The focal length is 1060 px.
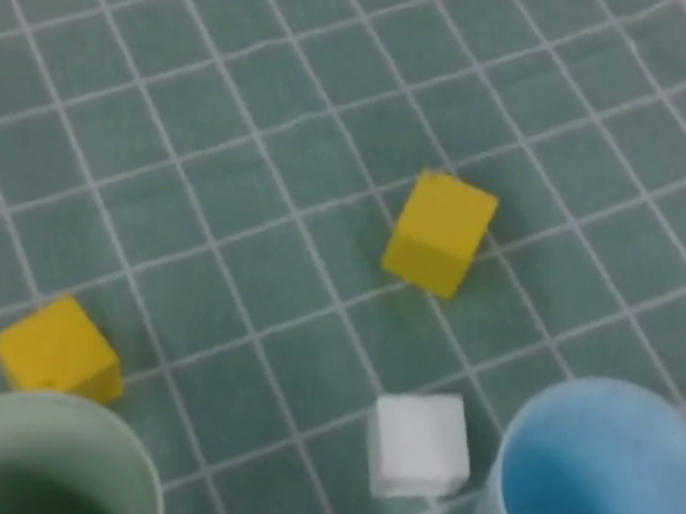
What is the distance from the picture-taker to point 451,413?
0.434 m

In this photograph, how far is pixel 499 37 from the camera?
1.905ft

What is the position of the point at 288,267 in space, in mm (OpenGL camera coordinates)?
(-25, -5, -490)

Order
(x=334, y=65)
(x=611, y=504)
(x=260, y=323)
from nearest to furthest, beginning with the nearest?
(x=611, y=504) < (x=260, y=323) < (x=334, y=65)

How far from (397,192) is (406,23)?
0.109m

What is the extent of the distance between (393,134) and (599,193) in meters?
0.105

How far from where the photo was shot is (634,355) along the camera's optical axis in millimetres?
490

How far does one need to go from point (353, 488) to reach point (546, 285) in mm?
140

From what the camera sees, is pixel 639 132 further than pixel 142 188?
Yes

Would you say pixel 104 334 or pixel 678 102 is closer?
pixel 104 334

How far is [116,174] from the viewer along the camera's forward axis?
0.504 metres

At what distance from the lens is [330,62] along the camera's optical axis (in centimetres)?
55.8

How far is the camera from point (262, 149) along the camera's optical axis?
1.716 feet

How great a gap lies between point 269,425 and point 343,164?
14.5cm

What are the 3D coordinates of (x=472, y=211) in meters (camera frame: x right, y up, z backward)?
(0.058, 0.020, -0.483)

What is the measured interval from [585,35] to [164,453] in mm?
325

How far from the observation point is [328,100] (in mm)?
545

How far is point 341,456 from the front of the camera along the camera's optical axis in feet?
1.451

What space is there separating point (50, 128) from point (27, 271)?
81 mm

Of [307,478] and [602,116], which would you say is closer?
[307,478]

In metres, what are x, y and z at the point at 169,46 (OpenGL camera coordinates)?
(-0.089, 0.108, -0.548)

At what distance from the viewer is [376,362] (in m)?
0.469

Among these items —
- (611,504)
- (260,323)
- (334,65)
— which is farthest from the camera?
(334,65)
